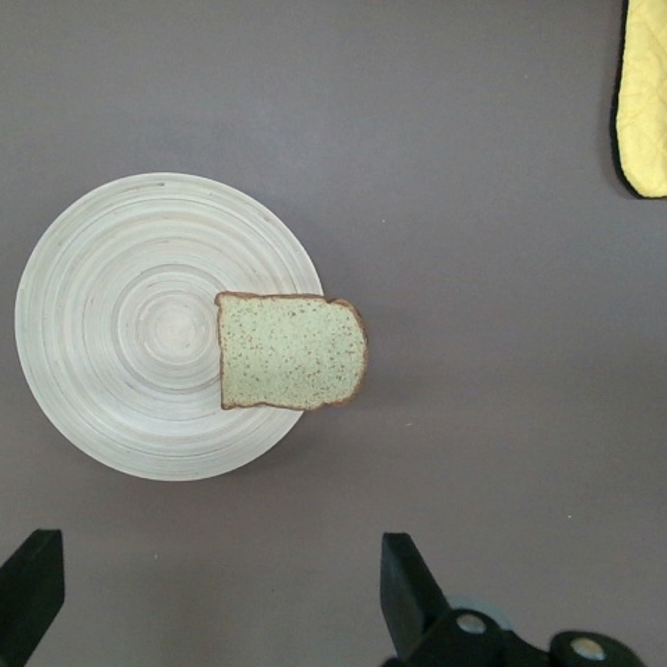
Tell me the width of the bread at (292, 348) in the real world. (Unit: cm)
14.0 cm.

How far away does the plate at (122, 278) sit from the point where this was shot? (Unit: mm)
534 mm.

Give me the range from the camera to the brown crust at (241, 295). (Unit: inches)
20.5 in.

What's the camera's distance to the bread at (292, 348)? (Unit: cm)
50.7 cm.

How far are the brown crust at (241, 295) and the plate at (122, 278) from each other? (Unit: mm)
120 mm.

